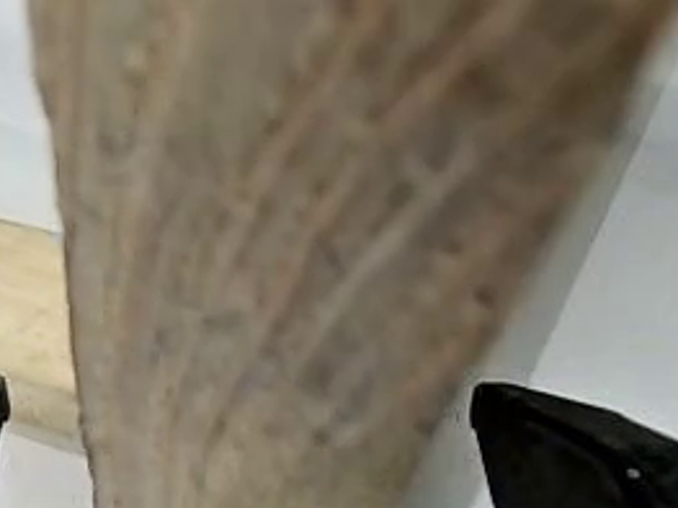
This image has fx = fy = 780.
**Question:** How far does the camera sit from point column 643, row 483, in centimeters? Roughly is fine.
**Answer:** 7 centimeters

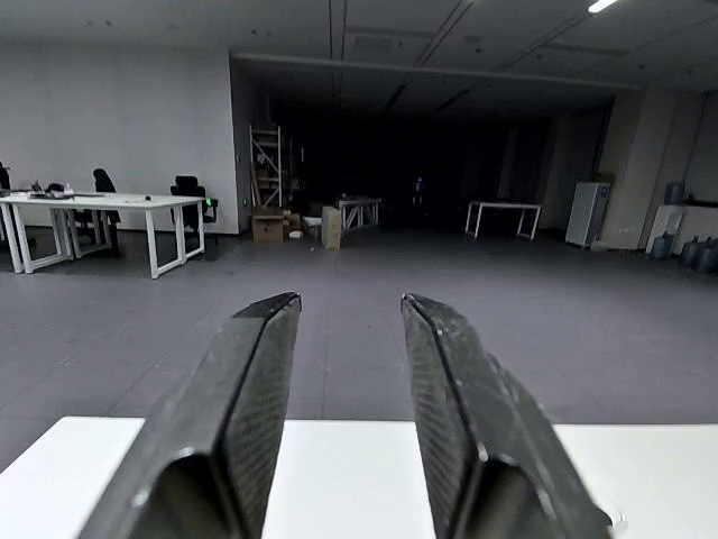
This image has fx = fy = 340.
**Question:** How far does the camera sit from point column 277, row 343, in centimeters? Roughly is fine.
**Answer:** 8 centimeters

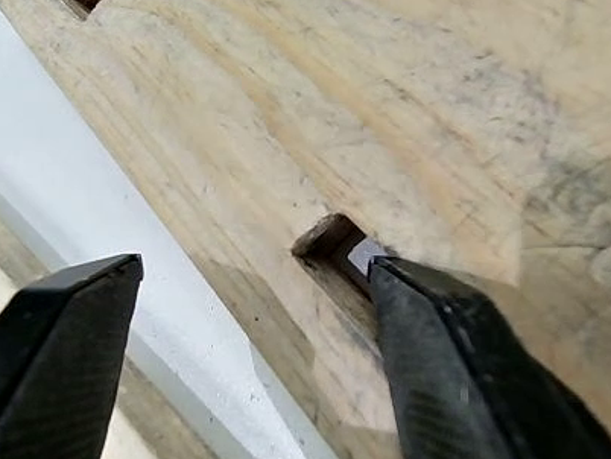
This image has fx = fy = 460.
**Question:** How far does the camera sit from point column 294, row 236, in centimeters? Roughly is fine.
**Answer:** 11 centimeters

